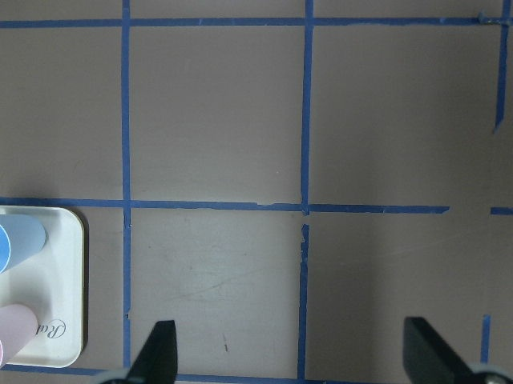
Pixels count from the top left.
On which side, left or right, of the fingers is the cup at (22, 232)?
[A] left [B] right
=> [A] left
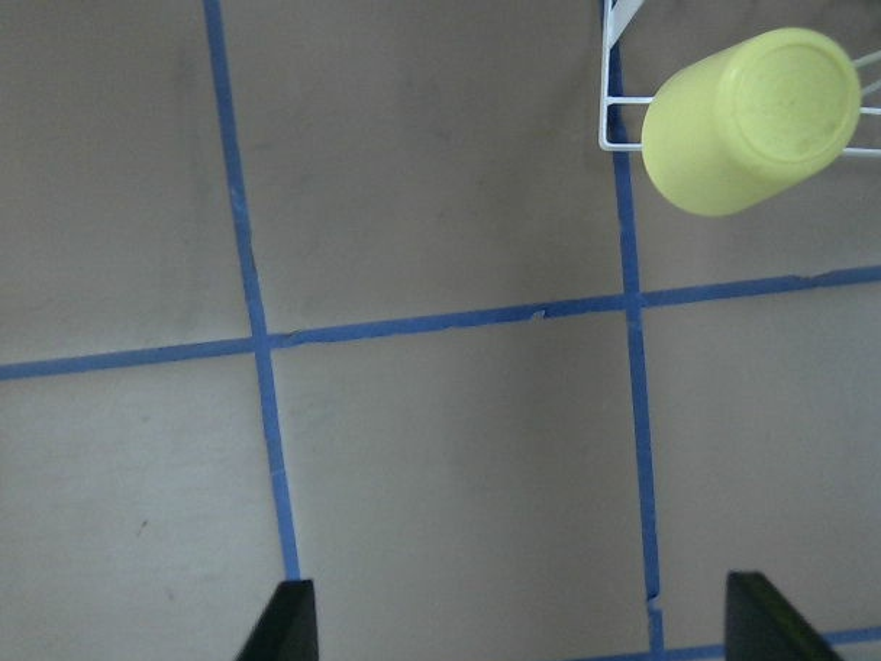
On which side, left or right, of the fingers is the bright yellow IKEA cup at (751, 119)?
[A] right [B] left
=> [A] right
